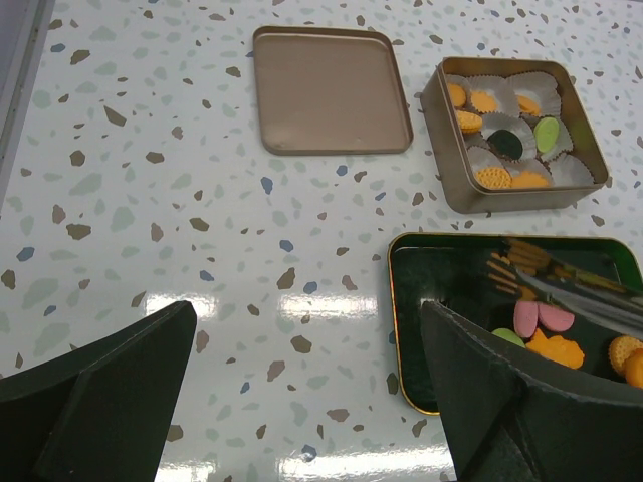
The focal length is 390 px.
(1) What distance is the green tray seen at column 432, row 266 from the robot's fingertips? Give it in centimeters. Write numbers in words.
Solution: Thirty-one centimetres
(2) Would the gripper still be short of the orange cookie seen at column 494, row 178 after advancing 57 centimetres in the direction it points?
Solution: No
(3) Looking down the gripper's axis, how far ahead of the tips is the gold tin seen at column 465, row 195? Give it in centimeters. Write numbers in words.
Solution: Twenty-five centimetres
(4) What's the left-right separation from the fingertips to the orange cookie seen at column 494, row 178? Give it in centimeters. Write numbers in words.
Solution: Right: twenty-one centimetres
